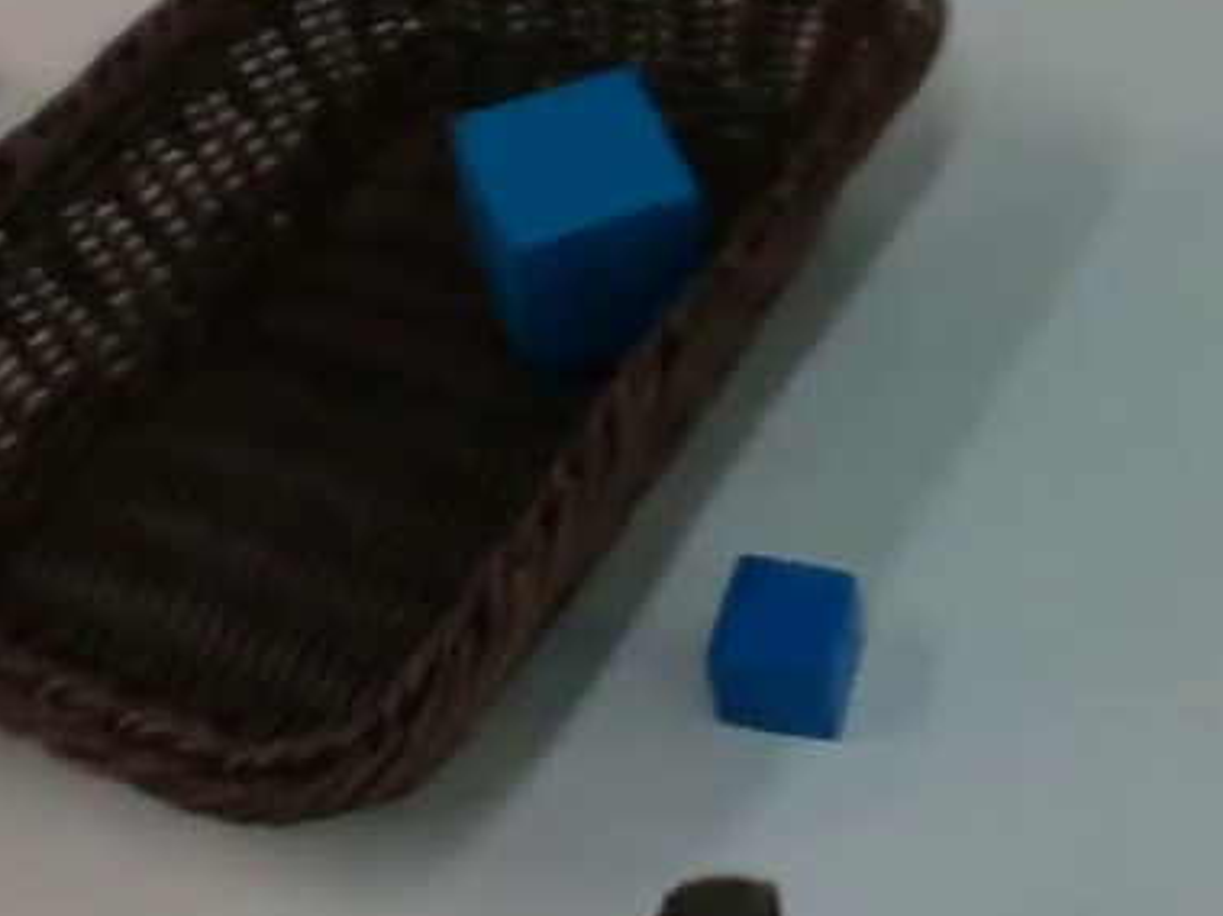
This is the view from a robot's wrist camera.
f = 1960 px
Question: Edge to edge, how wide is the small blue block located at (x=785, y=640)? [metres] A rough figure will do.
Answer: I'd say 0.03 m.

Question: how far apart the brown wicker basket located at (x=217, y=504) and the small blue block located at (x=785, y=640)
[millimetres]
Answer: roughly 159 mm

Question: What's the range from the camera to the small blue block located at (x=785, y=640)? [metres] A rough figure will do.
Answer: Looks like 0.44 m.

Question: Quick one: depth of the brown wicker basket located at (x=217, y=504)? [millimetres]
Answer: That's 498 mm.

